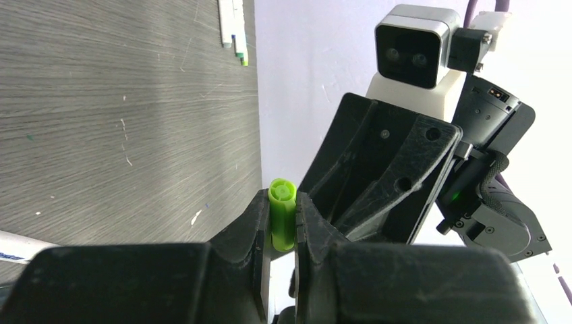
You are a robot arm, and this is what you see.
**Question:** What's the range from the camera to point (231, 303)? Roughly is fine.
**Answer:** Depth: 6 centimeters.

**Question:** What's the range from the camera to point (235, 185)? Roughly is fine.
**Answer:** Depth: 47 centimeters.

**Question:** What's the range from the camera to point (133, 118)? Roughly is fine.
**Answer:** Depth: 24 centimeters.

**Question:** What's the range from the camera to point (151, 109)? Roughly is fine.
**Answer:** Depth: 26 centimeters.

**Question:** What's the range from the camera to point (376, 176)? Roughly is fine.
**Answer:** Depth: 18 centimeters.

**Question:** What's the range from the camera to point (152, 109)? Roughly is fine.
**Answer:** Depth: 26 centimeters.

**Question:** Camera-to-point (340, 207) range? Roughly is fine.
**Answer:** It's roughly 19 centimeters from the lens.

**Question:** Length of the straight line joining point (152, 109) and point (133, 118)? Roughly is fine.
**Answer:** Somewhere around 3 centimeters.

